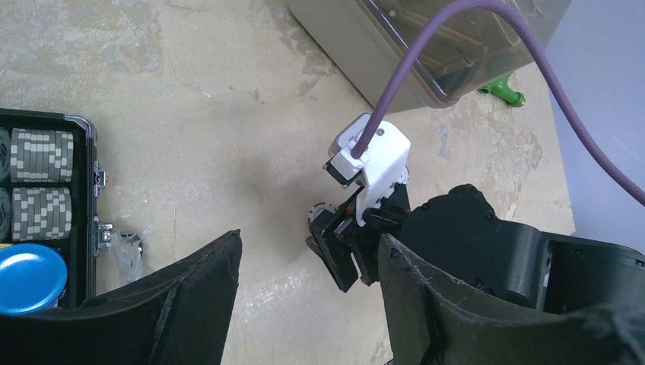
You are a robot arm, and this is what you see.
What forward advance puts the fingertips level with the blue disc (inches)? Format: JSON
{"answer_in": 1.2}
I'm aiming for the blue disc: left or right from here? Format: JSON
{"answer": "left"}
